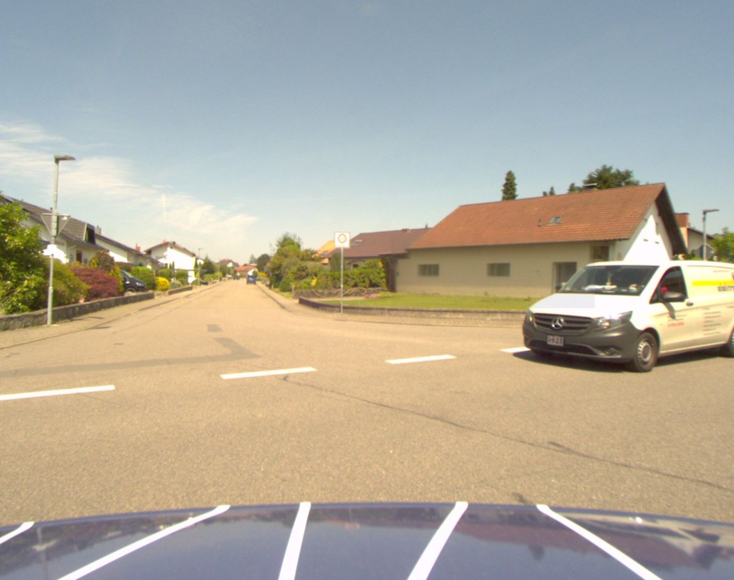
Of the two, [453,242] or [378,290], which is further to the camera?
[378,290]

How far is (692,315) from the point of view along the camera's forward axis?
8600mm

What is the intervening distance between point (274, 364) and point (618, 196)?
31414mm

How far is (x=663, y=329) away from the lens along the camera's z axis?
26.4ft

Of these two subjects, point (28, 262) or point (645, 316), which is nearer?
point (645, 316)

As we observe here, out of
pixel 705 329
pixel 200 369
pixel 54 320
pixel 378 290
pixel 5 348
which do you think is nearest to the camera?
pixel 200 369

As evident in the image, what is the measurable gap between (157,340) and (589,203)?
30.7 m

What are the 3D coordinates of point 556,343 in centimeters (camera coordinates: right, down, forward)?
(323, 92, 871)

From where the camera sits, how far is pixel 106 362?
26.4 feet

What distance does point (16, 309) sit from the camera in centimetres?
1320

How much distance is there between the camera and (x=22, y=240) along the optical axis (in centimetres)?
1334

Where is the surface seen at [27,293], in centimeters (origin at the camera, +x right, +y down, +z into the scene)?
(-1095, 12, 1353)

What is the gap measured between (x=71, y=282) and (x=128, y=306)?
18.9 feet

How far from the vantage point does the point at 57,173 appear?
1241 cm

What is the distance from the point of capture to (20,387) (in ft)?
20.2

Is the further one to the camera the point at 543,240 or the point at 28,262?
the point at 543,240

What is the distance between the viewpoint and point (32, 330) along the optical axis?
11885mm

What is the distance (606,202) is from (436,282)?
12.1 metres

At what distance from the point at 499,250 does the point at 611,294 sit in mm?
25074

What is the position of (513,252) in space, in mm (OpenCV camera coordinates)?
(9676, -2619, 33119)

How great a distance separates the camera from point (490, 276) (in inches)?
1355

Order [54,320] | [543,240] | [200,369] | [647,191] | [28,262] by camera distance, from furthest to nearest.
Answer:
[647,191], [543,240], [28,262], [54,320], [200,369]

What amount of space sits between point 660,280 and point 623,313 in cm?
189
